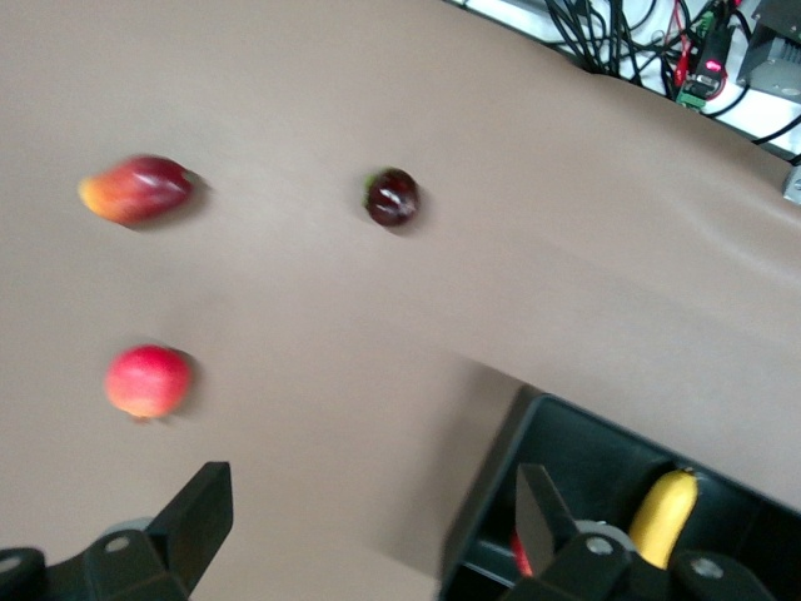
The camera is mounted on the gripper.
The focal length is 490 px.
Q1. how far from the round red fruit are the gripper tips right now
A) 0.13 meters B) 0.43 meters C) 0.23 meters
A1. B) 0.43 meters

